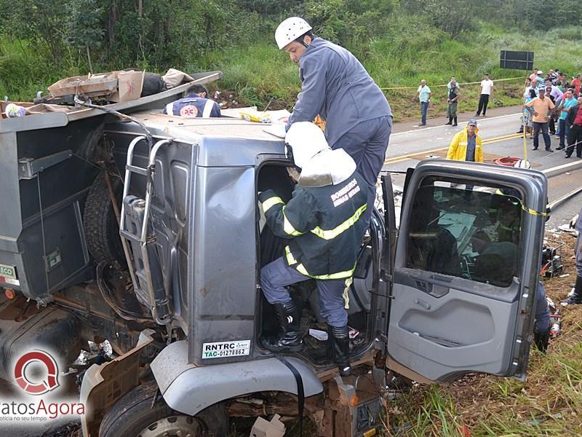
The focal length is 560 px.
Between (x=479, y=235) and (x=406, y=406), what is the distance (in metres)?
1.29

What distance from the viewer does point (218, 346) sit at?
293 centimetres

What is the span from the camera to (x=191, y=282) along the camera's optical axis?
2.84 m

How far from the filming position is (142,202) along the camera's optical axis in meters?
2.98

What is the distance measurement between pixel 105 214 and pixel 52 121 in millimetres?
860

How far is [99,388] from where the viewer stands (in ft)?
10.0

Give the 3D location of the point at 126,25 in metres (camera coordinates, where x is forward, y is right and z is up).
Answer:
(16.64, -4.87, 5.71)

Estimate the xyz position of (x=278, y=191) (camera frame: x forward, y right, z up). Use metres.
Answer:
(3.52, -0.08, 0.17)

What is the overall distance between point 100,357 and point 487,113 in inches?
840

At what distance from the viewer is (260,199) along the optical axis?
304 centimetres

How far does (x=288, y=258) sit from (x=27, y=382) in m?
2.31

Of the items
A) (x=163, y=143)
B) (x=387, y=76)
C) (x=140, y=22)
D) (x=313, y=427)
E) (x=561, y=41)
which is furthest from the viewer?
(x=561, y=41)

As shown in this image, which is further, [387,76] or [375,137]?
[387,76]

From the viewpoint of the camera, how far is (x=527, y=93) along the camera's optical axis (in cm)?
1796

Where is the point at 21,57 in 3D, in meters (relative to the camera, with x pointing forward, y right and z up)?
(15.06, -7.21, 4.29)

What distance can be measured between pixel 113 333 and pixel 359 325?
1.77 m

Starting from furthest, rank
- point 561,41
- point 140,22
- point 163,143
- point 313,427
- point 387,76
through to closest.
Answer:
point 561,41 → point 387,76 → point 140,22 → point 313,427 → point 163,143

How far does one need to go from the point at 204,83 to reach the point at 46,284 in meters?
2.75

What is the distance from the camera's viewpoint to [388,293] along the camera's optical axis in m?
3.48

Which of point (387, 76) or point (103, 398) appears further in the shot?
point (387, 76)

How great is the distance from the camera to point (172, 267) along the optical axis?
10.1 feet

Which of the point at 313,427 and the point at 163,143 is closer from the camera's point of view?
the point at 163,143

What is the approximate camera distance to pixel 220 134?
3131mm
